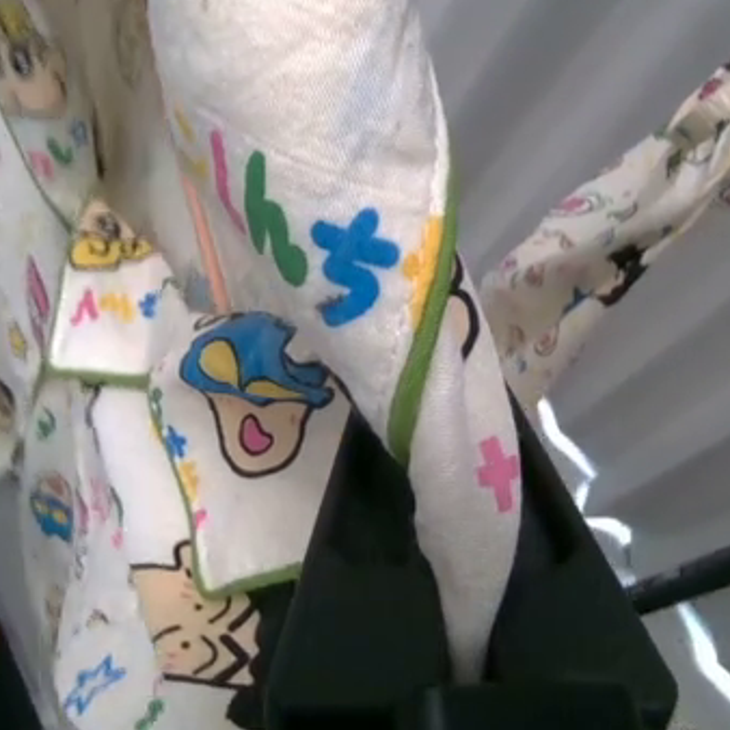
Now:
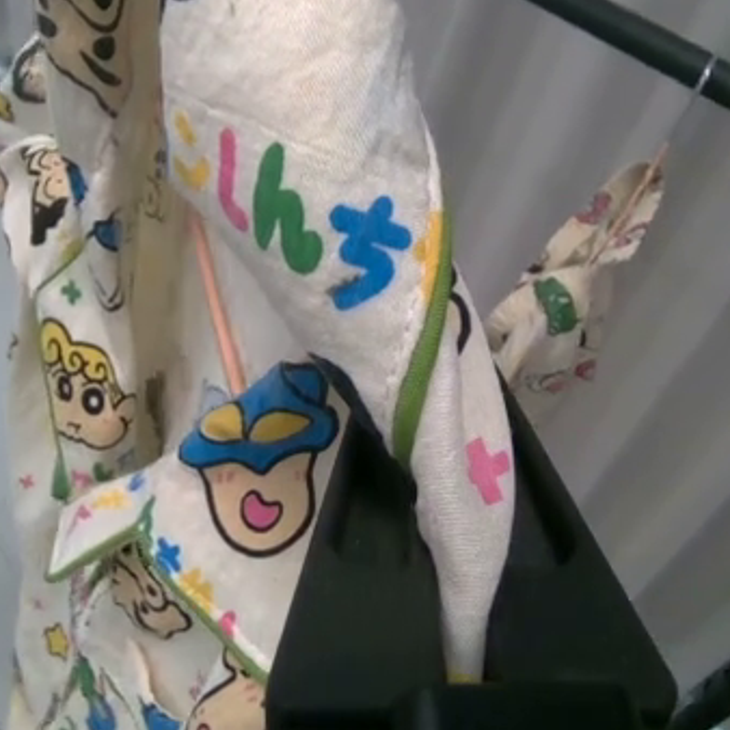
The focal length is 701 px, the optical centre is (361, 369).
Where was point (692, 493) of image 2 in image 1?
out of view
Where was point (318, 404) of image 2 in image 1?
moved
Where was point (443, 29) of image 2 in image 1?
out of view
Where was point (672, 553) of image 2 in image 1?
[712, 443]
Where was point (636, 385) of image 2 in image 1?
out of view
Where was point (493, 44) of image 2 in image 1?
out of view
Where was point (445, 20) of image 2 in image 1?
out of view
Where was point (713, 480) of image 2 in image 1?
out of view
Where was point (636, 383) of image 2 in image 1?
out of view
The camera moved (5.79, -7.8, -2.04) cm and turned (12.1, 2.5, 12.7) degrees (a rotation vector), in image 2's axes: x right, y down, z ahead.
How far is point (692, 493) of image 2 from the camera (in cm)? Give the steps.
Same point in image 1: out of view, so can't triangulate
Estimated depth ≈ 121.4 cm
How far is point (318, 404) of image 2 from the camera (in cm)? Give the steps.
Same point in image 1: it moved, so can't triangulate
Estimated depth ≈ 13.9 cm
